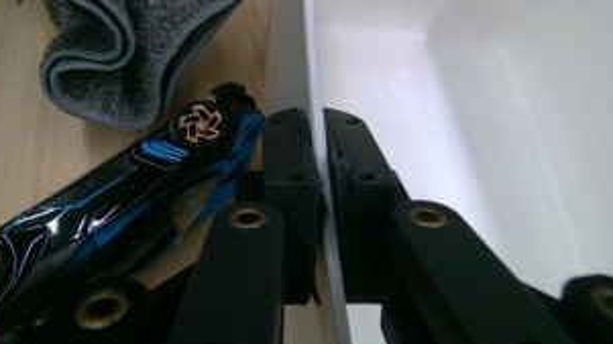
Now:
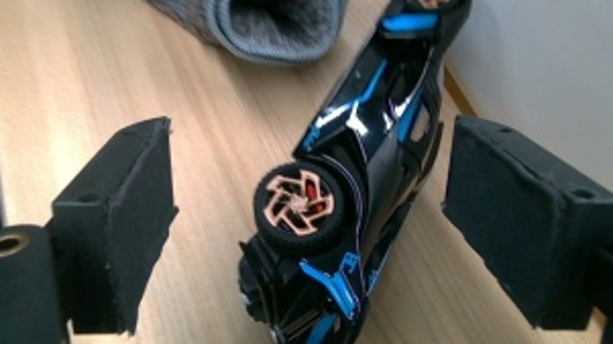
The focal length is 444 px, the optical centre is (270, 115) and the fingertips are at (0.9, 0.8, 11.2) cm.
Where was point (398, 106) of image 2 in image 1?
[96, 221]
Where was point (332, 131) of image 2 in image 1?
[31, 226]
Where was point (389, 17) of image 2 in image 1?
[149, 139]
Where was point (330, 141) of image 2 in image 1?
[25, 233]
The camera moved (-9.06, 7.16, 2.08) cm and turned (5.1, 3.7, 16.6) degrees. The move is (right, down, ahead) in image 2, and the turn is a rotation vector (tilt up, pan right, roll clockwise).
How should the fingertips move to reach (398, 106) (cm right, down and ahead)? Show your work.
Same point in image 1: (96, 221)
Lens distortion: small
With the camera's turn undone = (96, 221) rotated by (-5.1, -3.7, -16.6) degrees = (102, 319)
Parallax in x = 102 - 398 = -296 px
Pixels from centre = 102 - 270 = -168 px
Depth = (focal length * move right - pixels from centre * move ahead) / parallax = (444 * (-9.06) - (-168) * 2.08) / (-296) = (-4022.64 - (-349.44)) / (-296) = -3673.2 / (-296) = 12.4 cm
Right of the camera = (x - centre x) * depth / focal length = (398 - 270) * 12.4 / 444 = 3.6 cm
Down from the camera = (y - centre y) * depth / focal length = (106 - 115) * 12.4 / 444 = -0.3 cm
From the fingertips = (right, down, depth) - fingertips = (3.6, -0.3, 12.4) - (0.9, 0.8, 11.2) = (2.7, -1.1, 1.2) cm
Between the fingers? maybe
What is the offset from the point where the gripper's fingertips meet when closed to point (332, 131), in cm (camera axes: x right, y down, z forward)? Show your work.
Same point in image 1: (31, 226)
Lens distortion: small
With the camera's turn undone = (31, 226) rotated by (-5.1, -3.7, -16.6) degrees = (35, 347)
Parallax in x = 35 - 332 = -297 px
Pixels from centre = 35 - 270 = -235 px
Depth = (focal length * move right - pixels from centre * move ahead) / parallax = (444 * (-9.06) - (-235) * 2.08) / (-297) = (-4022.64 - (-488.8)) / (-297) = -3533.84 / (-297) = 11.9 cm
Right of the camera = (x - centre x) * depth / focal length = (332 - 270) * 11.9 / 444 = 1.7 cm
Down from the camera = (y - centre y) * depth / focal length = (131 - 115) * 11.9 / 444 = 0.4 cm
From the fingertips = (right, down, depth) - fingertips = (1.7, 0.4, 11.9) - (0.9, 0.8, 11.2) = (0.8, -0.4, 0.7) cm
Between the fingers? maybe
